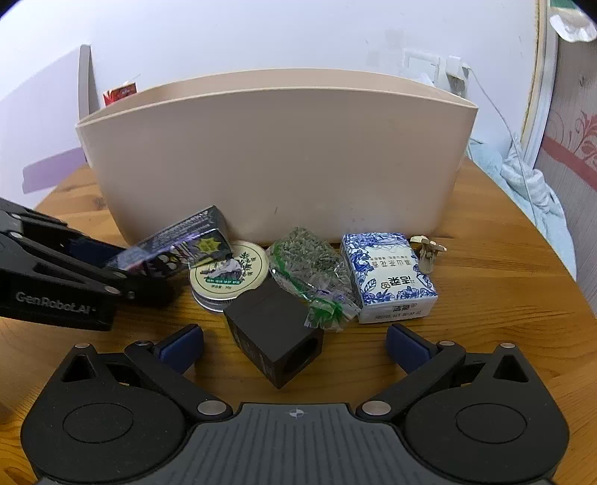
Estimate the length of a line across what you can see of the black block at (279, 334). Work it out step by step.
Real span ≈ 4.8 cm
Opposite edges: (243, 293), (306, 365)
Apparent span = √((306 − 243)² + (365 − 293)²) = 96 px
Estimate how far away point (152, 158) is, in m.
0.139
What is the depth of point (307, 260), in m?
0.158
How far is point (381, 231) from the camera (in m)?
0.193
